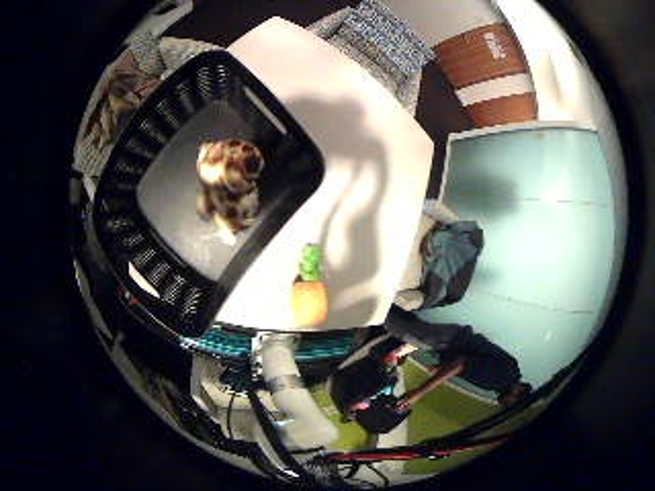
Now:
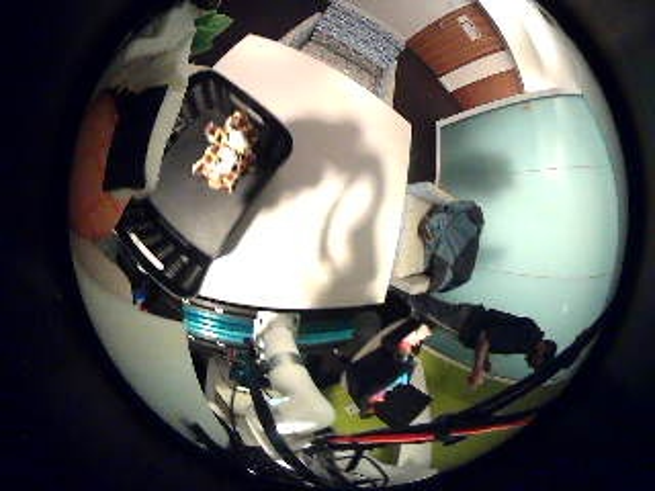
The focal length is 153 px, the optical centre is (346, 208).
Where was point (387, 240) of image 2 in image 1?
[396, 265]
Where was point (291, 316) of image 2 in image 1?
[292, 336]
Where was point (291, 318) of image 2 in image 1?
[292, 337]
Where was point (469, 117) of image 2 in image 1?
[482, 136]
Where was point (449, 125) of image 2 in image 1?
[460, 141]
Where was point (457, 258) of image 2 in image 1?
[453, 277]
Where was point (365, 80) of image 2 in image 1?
[389, 85]
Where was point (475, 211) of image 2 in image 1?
[477, 233]
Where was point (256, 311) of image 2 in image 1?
[256, 331]
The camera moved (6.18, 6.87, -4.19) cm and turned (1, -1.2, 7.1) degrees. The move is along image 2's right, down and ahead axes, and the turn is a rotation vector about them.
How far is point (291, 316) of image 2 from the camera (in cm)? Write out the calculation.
In image 1: (292, 336)
Lens distortion: too large to triangulate
Estimated depth ≈ 39.3 cm
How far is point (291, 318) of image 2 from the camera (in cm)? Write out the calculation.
In image 1: (292, 337)
Lens distortion: too large to triangulate
Estimated depth ≈ 39.2 cm
